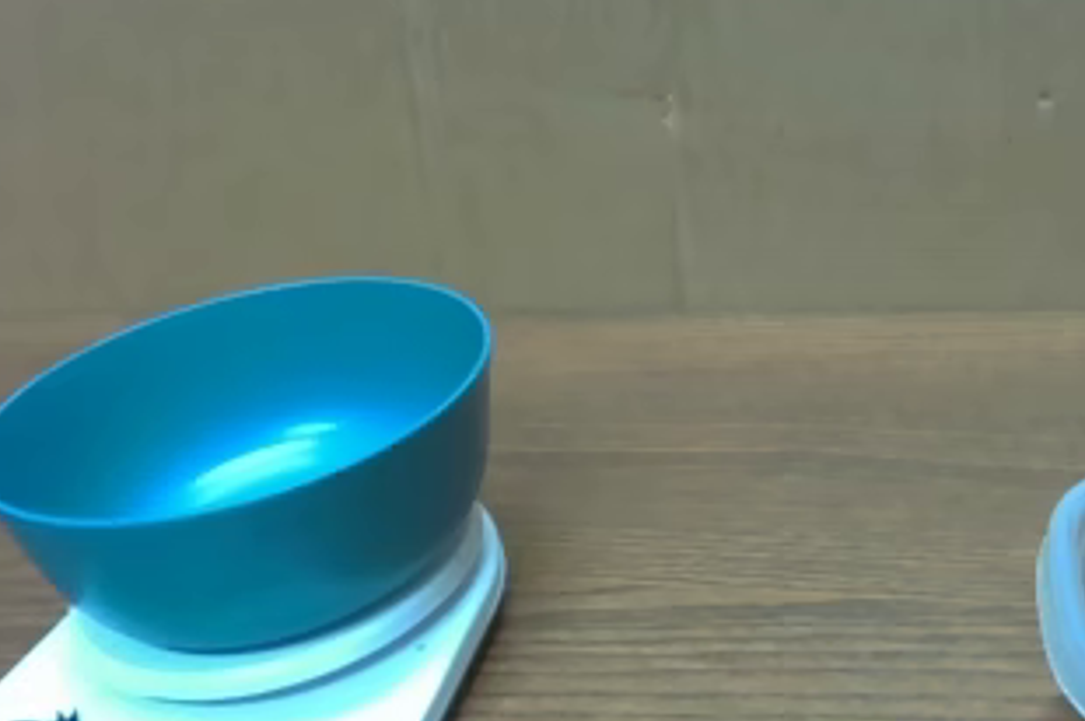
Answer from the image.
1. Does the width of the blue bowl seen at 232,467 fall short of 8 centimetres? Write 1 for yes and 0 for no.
0
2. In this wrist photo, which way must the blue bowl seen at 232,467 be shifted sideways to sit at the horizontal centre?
right
